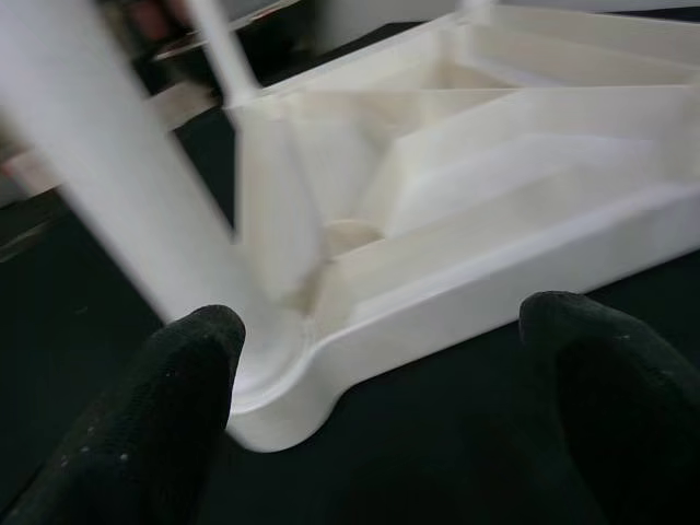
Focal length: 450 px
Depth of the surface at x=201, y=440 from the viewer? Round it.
roughly 8 cm
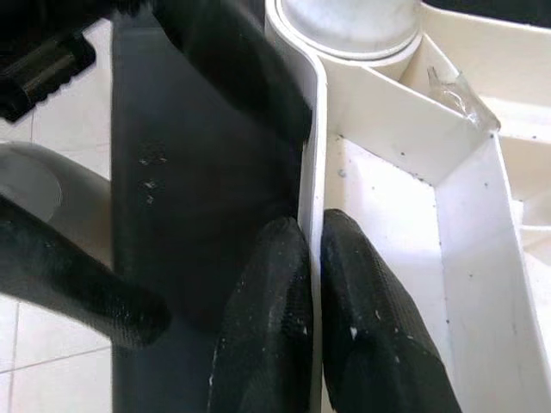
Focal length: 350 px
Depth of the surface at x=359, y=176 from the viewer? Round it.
roughly 16 cm
